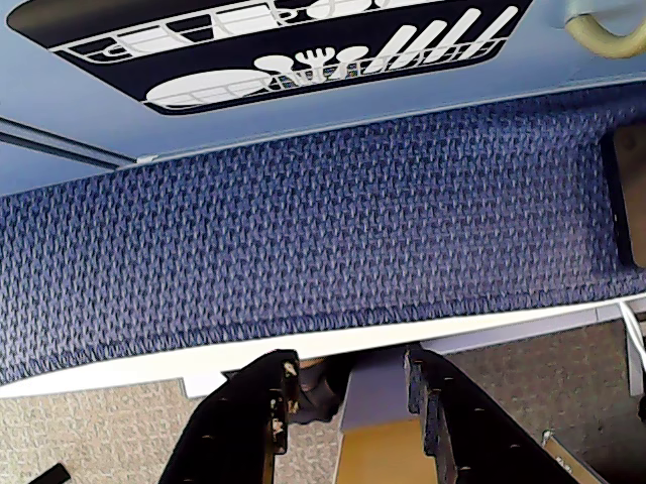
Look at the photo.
Which of the surface at (84, 47) and the surface at (46, 300) is the camera farther from? The surface at (46, 300).
Estimate how far the surface at (84, 47) lies from the surface at (46, 300) in the physical scene. A rough figure will do. Roughly 7 inches.
